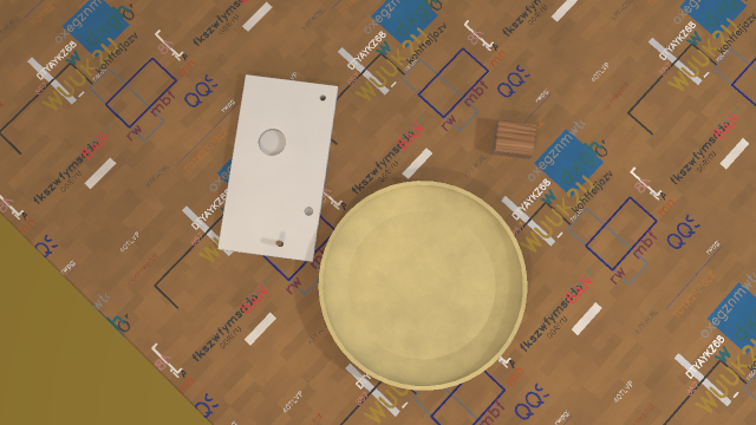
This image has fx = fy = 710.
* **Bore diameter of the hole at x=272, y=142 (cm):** 2.6
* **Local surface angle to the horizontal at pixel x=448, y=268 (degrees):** 0
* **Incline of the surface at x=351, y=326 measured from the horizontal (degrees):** 28
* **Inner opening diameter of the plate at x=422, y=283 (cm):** 17.7
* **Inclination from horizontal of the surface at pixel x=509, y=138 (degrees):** 0
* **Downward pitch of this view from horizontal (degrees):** 83
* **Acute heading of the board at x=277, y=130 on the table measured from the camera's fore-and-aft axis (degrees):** 10
